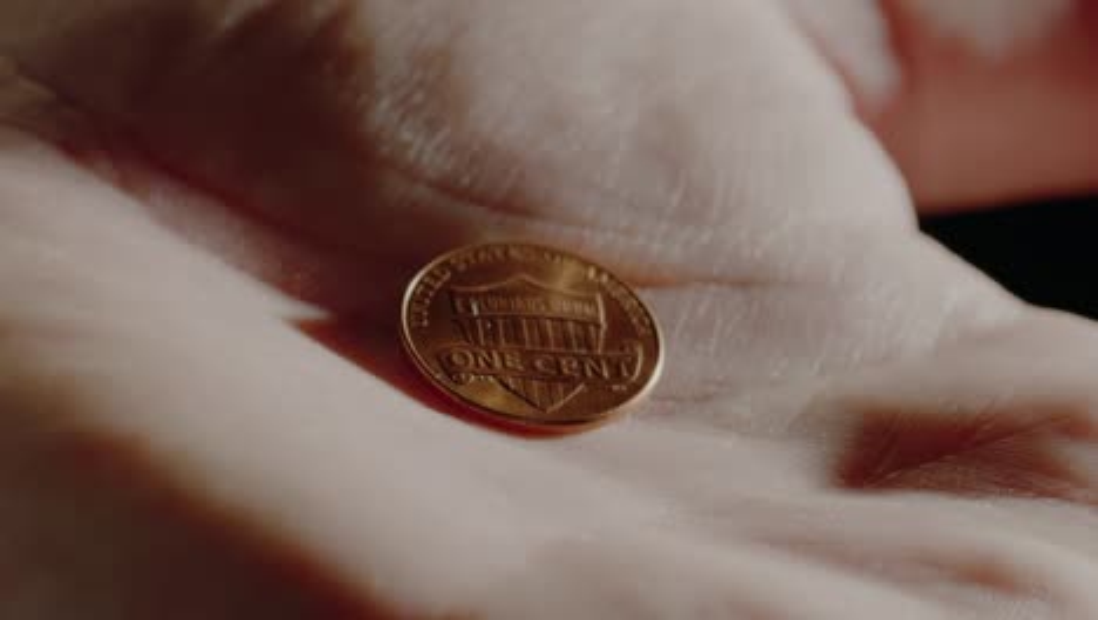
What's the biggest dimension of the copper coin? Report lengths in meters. 0.019 m
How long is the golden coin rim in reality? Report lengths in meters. 0.018 m
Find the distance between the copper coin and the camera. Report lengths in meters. 0.163 m
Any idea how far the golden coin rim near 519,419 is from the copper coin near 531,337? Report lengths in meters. 0.010 m
